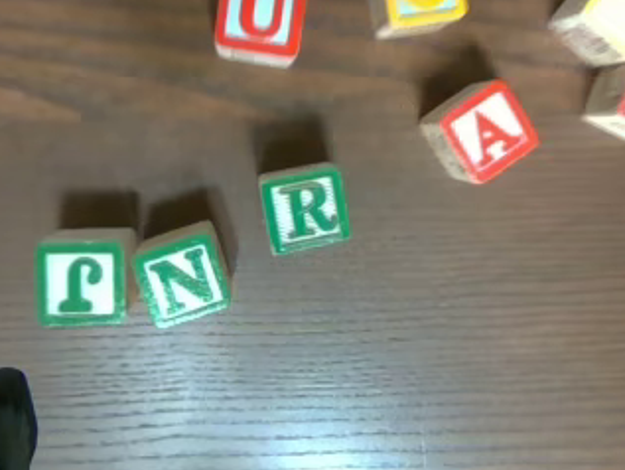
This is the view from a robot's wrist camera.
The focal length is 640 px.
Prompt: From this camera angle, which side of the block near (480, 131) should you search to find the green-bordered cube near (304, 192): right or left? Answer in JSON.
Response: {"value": "left"}

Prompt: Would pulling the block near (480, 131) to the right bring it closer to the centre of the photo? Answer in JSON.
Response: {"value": "no"}

